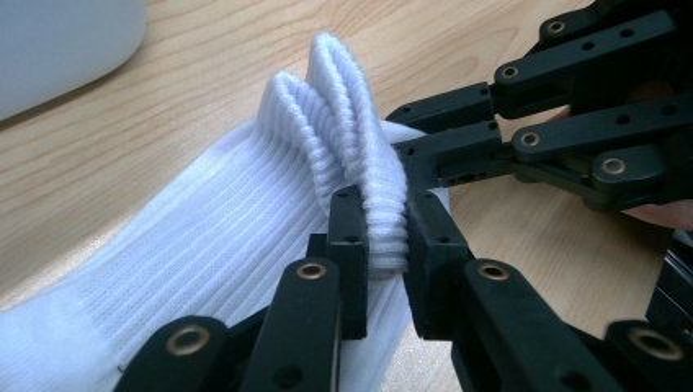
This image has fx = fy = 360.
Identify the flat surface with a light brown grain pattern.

It is a wooden or wood-look tabletop.

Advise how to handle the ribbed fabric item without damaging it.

Pinch the folded fabric gently but firmly, and avoid pulling hard so the knit doesn't stretch or snag.

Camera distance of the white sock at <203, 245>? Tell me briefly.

6.4 inches, roughly.

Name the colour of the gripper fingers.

The gripper fingers are black.

